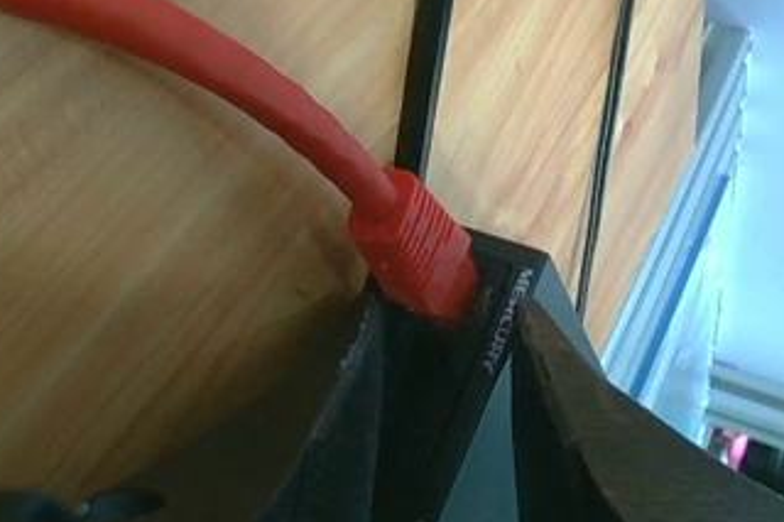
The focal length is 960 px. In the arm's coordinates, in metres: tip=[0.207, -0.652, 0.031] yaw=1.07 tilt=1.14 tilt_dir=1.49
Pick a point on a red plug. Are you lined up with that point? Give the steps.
Red plug: pixel (415, 243)
Where the gripper would land, going straight down: (442, 312)
Gap right in the image ≈ -0.009 m
Gap up in the image ≈ 0.018 m
Image right, in the arm's axes = (cos(yaw), sin(yaw)) = (cos(1.07), sin(1.07)) = (0.480, 0.877)
Image up, in the arm's axes = (-sin(yaw), cos(yaw)) = (-0.877, 0.480)
Move = gap right × image right + gap up × image up = -0.009 × (0.480, 0.877) + 0.018 × (-0.877, 0.480) = (-0.020, 0.001) m
Goal = tip + move = (0.207, -0.652) + (-0.020, 0.001) = (0.187, -0.651) m
Length of the move = √((-0.020)² + 0.001²) = 0.02002 m
Lined up (within 0.02 m)? 0.02002 ≥ 0.02, so no
